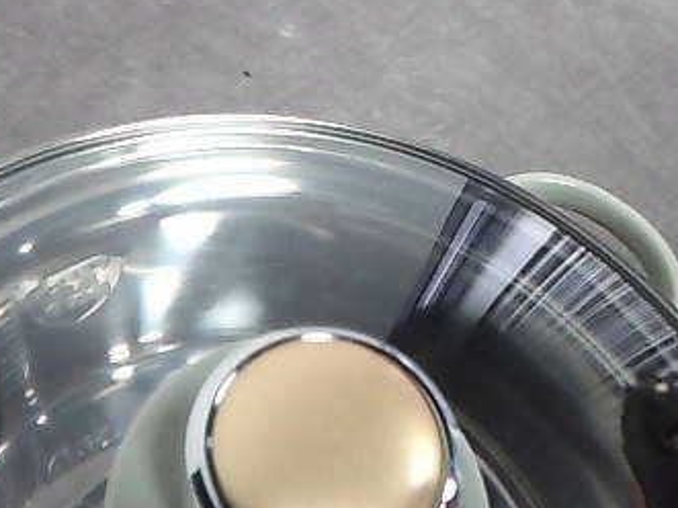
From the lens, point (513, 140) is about 0.47 metres away.
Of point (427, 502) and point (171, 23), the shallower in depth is point (427, 502).
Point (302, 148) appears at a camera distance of 0.26 metres.
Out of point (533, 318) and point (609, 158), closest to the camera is point (533, 318).
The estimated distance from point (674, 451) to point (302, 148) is 0.16 metres.
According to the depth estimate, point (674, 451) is 0.12 metres from the camera.
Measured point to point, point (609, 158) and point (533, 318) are 0.24 metres apart.
